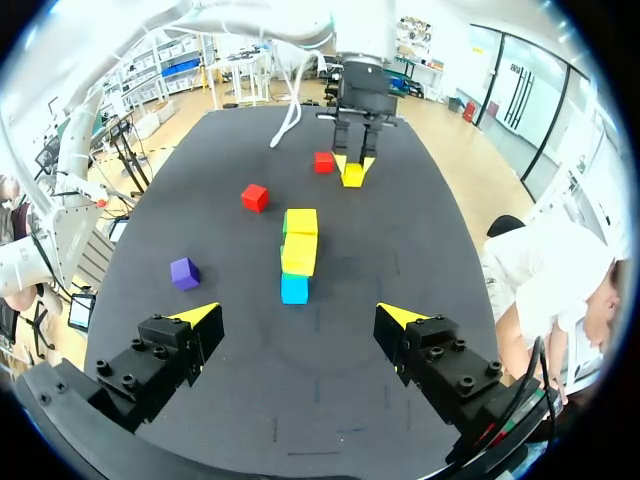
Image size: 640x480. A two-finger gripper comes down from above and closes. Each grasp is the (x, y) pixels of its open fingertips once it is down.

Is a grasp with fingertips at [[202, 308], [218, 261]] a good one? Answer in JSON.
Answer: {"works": false, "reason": "misses"}

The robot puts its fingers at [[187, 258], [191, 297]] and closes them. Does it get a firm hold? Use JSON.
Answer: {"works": true}

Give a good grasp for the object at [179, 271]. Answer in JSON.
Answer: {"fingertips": [[186, 256], [191, 299]]}

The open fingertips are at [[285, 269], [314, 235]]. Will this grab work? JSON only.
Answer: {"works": false, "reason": "too_narrow"}

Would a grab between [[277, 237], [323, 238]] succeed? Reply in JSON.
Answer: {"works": true}

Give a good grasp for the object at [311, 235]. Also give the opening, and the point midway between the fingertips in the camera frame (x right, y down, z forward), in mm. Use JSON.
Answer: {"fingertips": [[276, 251], [324, 252]], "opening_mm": 53, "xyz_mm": [-7, 21, 228]}

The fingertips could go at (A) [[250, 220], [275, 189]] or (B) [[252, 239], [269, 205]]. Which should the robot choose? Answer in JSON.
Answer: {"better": "A", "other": "finger_hits_object"}

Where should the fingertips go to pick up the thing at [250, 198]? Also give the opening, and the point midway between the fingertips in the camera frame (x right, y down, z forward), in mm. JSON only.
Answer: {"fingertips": [[236, 214], [281, 196]], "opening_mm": 80, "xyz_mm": [-77, -45, 333]}

